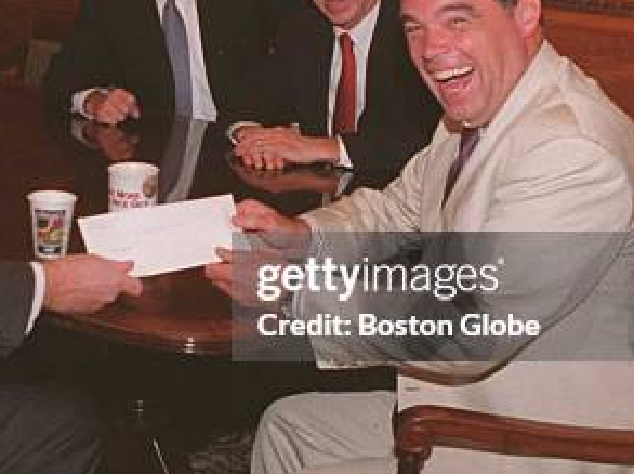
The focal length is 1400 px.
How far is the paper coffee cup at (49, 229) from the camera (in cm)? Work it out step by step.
Edge pixels: (51, 189), (51, 259)
Real span ~ 11.9 cm
Apparent span = 259 - 189 = 70 px
Distance from the camera = focal length * real span / apparent span = 1400 * 11.9 / 70 = 238.0 cm
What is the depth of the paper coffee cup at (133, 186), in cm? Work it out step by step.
Edge pixels: (107, 184), (158, 184)
Real span ~ 9.7 cm
Apparent span = 158 - 107 = 51 px
Distance from the camera = focal length * real span / apparent span = 1400 * 9.7 / 51 = 266.3 cm
